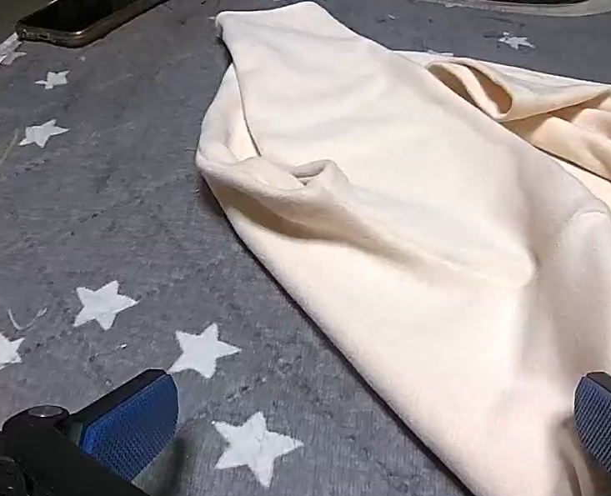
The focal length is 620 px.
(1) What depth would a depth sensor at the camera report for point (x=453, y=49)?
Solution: Roughly 37.1 cm.
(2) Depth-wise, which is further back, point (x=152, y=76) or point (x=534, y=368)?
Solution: Point (x=152, y=76).
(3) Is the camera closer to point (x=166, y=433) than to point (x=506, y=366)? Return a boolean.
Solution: True
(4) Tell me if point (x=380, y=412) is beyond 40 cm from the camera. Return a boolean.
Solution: False
